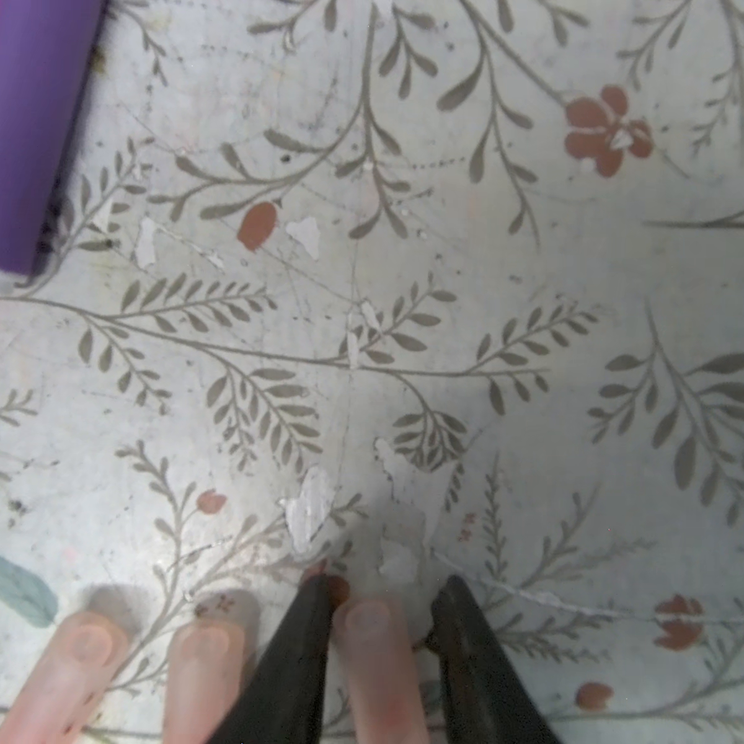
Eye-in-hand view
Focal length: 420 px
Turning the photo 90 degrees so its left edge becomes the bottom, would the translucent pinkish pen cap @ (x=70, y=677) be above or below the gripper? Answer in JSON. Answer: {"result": "below"}
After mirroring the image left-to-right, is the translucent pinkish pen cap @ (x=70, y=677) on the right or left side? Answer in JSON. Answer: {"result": "right"}
